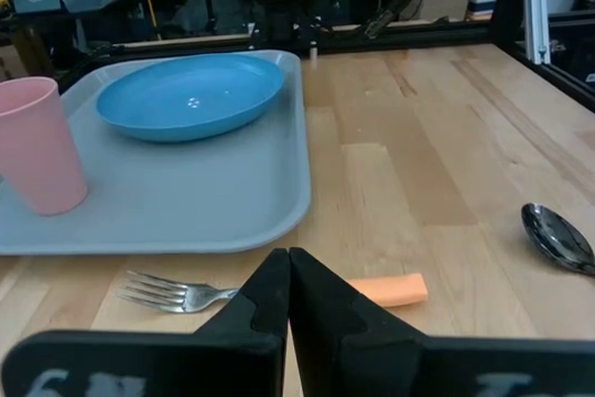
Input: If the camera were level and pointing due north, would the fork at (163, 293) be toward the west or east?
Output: west
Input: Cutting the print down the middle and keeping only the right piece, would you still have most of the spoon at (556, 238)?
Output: yes
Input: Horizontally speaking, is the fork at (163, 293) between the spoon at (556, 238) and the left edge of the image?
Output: yes
